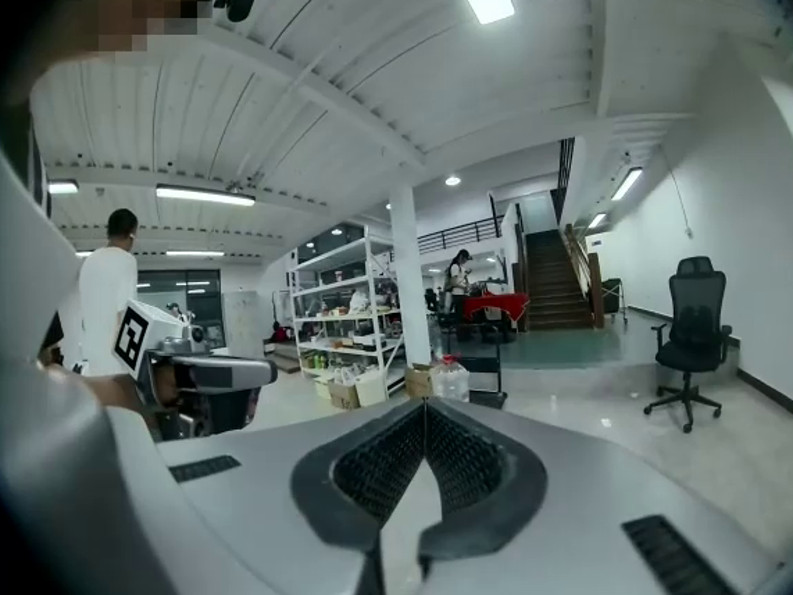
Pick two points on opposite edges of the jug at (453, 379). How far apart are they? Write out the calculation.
True size ≈ 27.5 cm
Edge pixels: (430, 378), (468, 380)
Apparent size = √((468 - 430)² + (380 - 378)²) = 38 px
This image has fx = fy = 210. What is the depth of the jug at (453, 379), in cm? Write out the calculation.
Distance = focal length × true size / apparent size = 210 × 27.5 / 38 = 152.0 cm
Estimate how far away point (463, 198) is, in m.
8.274
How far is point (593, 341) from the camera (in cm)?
239.4
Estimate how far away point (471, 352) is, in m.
2.958
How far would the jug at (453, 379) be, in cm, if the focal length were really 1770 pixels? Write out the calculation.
Distance = focal length × true size / apparent size = 1770 × 27.5 / 38 = 1280.9 cm
